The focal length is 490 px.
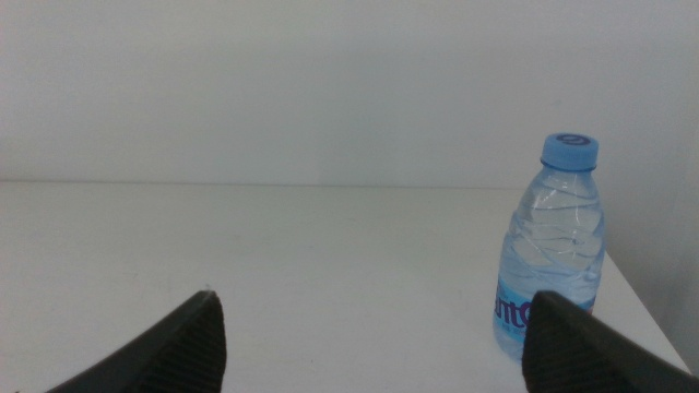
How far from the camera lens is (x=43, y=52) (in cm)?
61.3

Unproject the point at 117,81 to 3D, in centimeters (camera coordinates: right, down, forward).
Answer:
(-29.1, -14.3, 62.2)

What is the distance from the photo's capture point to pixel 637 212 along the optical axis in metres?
0.637

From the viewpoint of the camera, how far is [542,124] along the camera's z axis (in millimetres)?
600

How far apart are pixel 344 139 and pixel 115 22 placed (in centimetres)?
30.5

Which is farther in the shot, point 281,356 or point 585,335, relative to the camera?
point 281,356

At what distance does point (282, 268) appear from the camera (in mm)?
472

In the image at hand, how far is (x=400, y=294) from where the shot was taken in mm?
436

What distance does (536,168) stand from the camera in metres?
0.627

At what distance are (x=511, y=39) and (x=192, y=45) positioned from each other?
0.371 m

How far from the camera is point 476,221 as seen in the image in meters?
0.560

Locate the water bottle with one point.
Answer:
[552, 250]

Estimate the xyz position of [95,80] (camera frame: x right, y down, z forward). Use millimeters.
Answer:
(-319, -144, 623)

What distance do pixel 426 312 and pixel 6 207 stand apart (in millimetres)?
506

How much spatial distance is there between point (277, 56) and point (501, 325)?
402 mm

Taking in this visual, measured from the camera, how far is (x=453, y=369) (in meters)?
0.355

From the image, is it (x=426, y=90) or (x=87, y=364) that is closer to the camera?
(x=87, y=364)

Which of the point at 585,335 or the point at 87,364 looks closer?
the point at 585,335
